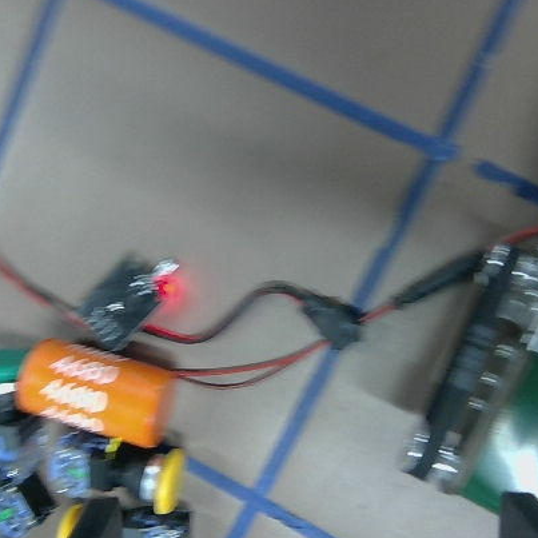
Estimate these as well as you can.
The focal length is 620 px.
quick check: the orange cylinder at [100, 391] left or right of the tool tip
left
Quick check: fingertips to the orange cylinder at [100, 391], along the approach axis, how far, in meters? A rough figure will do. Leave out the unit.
0.19
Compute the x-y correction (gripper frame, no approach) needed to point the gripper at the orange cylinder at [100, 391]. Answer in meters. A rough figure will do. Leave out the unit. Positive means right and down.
-0.10, 0.02
